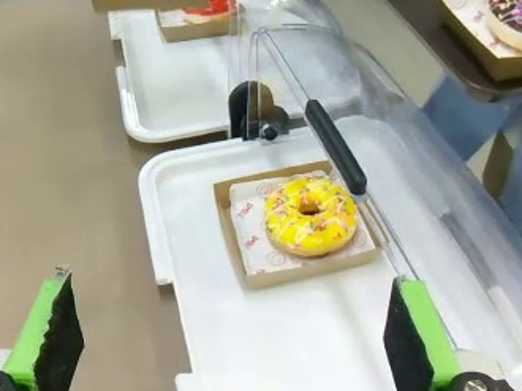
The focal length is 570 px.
With the gripper opened to 60 millimetres, will the yellow donut seen at (x=309, y=214) fit between the fingers?
[a] Yes
[b] No
=> b
What is the distance between the camera and the cardboard box seen at (x=506, y=64)?
[a] 373 millimetres
[b] 196 millimetres
=> a
Please compute the straight-line distance between the cardboard box seen at (x=506, y=64) and the yellow donut seen at (x=309, y=214).
[a] 119 millimetres
[b] 257 millimetres
=> b
